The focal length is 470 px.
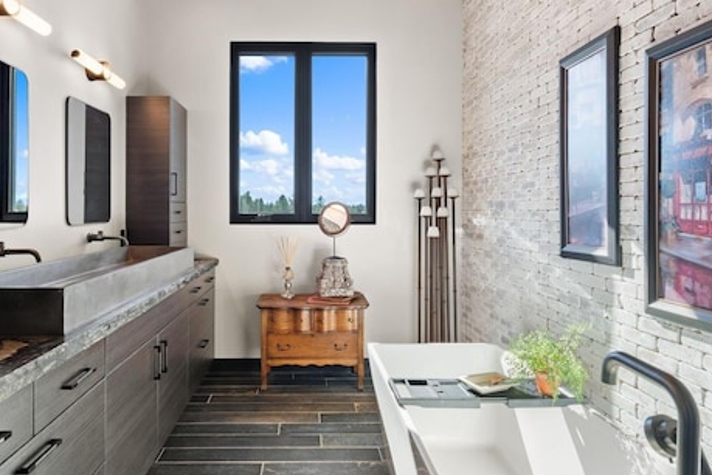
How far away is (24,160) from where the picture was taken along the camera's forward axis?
7.00 ft

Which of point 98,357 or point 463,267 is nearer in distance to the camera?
point 98,357

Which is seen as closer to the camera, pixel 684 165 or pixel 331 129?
pixel 684 165

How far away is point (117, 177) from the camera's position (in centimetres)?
326

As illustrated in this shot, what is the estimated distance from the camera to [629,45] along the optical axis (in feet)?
6.35

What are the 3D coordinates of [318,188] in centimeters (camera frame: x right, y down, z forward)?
(-33, -43, 402)

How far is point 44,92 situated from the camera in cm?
230

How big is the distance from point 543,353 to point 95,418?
1746 mm

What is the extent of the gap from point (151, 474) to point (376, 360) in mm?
1288

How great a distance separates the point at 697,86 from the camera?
5.22 feet

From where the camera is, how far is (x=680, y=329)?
1.71 metres

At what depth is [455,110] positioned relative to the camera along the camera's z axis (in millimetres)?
4005

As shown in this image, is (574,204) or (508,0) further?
(508,0)

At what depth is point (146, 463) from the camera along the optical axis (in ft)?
7.19

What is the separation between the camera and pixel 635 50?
6.24ft

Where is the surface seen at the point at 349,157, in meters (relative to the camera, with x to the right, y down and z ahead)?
(-0.07, -0.70, 4.03)

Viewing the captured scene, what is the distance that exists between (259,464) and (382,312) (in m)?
1.83

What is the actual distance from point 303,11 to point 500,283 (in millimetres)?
2687

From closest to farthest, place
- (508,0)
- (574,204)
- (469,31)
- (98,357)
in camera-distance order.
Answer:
1. (98,357)
2. (574,204)
3. (508,0)
4. (469,31)

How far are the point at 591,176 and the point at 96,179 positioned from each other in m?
2.86

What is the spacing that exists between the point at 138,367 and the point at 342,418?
4.81 feet

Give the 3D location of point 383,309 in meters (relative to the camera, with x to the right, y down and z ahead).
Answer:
(0.22, 0.61, 4.05)

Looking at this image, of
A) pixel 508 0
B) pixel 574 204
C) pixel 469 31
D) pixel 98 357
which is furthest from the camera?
pixel 469 31
